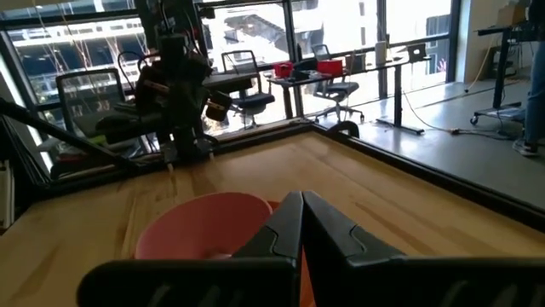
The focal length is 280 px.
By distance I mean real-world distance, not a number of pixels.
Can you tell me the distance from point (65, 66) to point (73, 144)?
131.19 inches

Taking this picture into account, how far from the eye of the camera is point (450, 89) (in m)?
4.653

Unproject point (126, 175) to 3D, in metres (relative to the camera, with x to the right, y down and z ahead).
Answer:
(-0.384, 0.053, 0.710)

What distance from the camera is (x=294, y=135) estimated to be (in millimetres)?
840

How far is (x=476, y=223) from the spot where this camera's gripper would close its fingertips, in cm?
37.6

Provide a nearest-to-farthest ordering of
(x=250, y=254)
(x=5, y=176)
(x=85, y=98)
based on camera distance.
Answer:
(x=250, y=254) < (x=5, y=176) < (x=85, y=98)

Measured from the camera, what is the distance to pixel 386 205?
0.438 metres

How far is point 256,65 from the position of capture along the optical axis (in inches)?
141.03

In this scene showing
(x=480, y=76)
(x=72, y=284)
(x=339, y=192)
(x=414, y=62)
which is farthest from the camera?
(x=480, y=76)

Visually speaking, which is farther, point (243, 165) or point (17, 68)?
point (17, 68)

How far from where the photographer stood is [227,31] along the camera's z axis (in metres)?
3.416

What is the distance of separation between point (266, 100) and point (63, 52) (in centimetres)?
238.2

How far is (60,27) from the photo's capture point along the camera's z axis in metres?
3.042

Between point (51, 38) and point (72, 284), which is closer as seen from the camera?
point (72, 284)

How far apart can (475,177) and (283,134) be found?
2.084 meters

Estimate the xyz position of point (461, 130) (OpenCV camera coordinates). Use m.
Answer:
(2.073, -0.265, 3.049)

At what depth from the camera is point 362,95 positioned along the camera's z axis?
14.449 feet

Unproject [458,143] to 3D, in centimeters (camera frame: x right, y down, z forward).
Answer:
(188.5, -11.4, 282.4)

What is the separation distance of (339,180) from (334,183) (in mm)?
18

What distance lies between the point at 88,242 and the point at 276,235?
1.692 feet

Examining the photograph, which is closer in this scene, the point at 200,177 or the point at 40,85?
the point at 200,177

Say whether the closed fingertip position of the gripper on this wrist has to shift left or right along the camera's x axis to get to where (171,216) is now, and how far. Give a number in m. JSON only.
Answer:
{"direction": "left", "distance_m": 0.142}

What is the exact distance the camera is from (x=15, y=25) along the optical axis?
289.1 cm

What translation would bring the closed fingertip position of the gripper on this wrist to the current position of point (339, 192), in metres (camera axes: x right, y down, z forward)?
(0.104, 0.049, 0.388)

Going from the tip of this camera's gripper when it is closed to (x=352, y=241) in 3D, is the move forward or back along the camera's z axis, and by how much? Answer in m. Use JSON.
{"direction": "back", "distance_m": 0.043}

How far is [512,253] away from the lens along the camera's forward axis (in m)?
0.316

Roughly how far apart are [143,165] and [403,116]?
375.7 centimetres
